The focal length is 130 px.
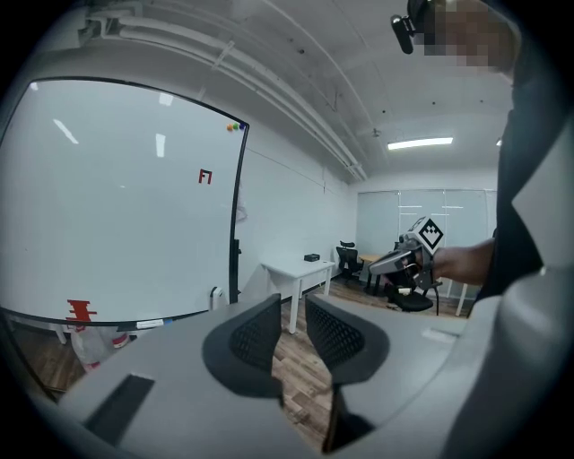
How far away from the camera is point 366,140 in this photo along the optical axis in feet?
8.762

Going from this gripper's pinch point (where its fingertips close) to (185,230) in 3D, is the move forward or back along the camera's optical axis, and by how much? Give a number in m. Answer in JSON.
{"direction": "forward", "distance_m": 0.322}

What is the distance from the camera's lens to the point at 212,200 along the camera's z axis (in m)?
0.501

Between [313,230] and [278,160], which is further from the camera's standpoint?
[313,230]

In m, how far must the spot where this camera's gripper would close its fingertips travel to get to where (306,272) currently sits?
1.452

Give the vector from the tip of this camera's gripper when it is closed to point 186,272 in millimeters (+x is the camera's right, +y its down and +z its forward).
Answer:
(-400, 112, 325)

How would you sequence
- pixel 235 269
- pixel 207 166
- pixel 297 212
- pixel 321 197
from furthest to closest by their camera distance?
pixel 321 197 → pixel 297 212 → pixel 235 269 → pixel 207 166

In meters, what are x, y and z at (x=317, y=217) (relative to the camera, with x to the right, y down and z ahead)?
(0.577, -0.230, 2.605)

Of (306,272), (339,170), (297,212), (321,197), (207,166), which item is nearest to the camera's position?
(207,166)

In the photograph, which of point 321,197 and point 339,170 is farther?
point 339,170

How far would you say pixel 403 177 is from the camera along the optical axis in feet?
8.901

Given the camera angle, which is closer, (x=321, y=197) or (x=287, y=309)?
(x=287, y=309)

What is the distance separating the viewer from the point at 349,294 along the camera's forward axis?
2.443m

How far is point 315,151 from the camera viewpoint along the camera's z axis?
2.531 meters

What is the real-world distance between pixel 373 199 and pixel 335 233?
56.35 inches

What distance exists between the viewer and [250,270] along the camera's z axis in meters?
1.651

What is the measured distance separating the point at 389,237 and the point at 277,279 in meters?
2.860

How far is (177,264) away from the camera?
411 millimetres

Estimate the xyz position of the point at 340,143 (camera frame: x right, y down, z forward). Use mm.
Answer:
(912, -1502, 2066)

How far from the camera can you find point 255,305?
0.089 meters

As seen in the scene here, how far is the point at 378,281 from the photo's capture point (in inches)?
94.00

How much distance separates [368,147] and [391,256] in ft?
12.756

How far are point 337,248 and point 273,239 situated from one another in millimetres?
1800

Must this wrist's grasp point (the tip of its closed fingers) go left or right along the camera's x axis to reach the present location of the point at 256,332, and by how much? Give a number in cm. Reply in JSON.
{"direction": "left", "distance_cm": 2.9}

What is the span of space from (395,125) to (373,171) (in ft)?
4.909

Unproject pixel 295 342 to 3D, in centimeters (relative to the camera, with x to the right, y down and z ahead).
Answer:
(7.9, 125.6, 124.7)

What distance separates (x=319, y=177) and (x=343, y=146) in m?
0.757
